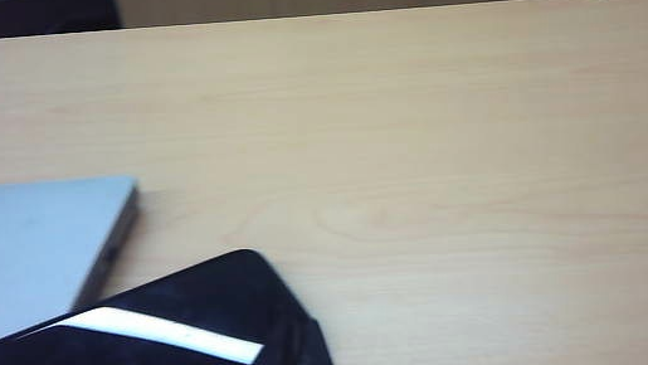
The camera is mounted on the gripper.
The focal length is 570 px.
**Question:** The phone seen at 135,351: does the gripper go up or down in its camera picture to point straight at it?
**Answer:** Down

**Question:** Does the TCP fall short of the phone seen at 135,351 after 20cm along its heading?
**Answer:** No

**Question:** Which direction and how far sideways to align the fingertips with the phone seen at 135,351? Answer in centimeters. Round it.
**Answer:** 9cm left

